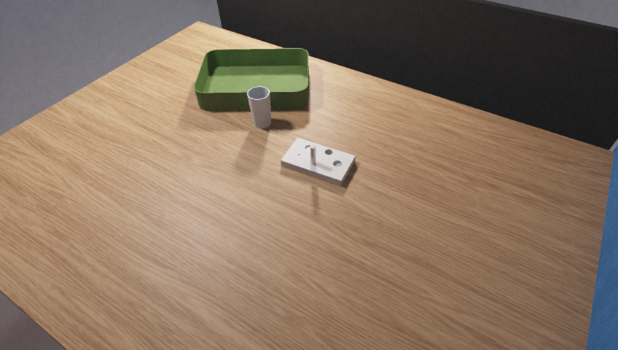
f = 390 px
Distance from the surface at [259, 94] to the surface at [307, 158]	219 mm
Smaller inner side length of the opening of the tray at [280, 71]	215 mm
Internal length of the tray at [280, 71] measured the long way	297 mm
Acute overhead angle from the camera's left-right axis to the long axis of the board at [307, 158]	26°
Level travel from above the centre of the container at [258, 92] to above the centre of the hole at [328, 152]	211 mm
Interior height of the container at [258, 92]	85 mm
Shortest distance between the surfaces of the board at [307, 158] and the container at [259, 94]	97 mm
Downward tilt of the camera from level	47°
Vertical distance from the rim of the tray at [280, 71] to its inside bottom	57 mm
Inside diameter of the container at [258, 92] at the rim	51 mm
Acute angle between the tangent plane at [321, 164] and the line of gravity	90°
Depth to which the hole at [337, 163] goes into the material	7 mm
